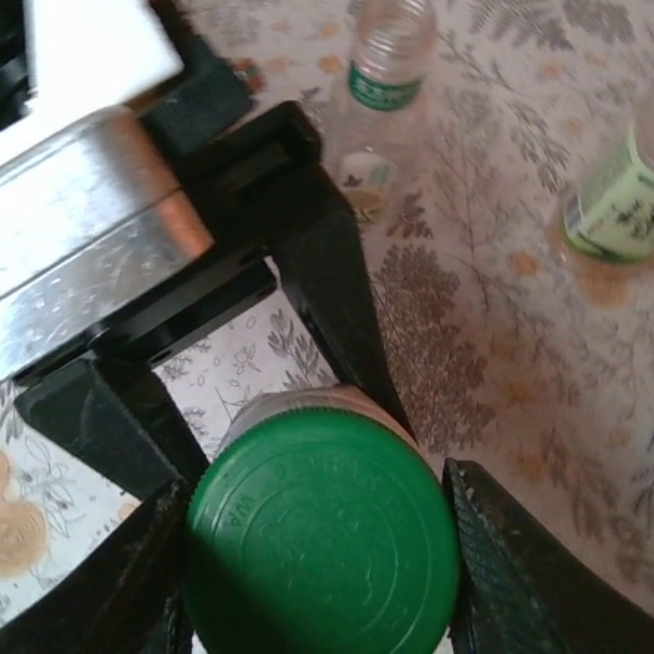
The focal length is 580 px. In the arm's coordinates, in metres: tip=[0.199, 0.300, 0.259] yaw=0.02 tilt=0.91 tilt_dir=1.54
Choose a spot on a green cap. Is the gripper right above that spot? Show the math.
Green cap: pixel (322, 544)
Going straight down, the gripper lands at: (315, 497)
Error right in the picture: about 0.000 m
Error up in the picture: about -0.008 m
Picture right, in the arm's axes = (cos(yaw), sin(yaw)) = (cos(0.02), sin(0.02)) = (1.000, 0.020)
Picture up, in the arm's axes = (-sin(yaw), cos(yaw)) = (-0.020, 1.000)
Move = error right * picture right + error up * picture up = 0.000 * (1.000, 0.020) + (-0.008) * (-0.020, 1.000) = (0.000, -0.008) m
Goal = tip + move = (0.199, 0.300) + (0.000, -0.008) = (0.199, 0.292) m
Distance to move = sqrt(0.000^2 + (-0.008)^2) = 0.008 m
Lined up (within 0.02 m)? 0.008 < 0.02, so yes
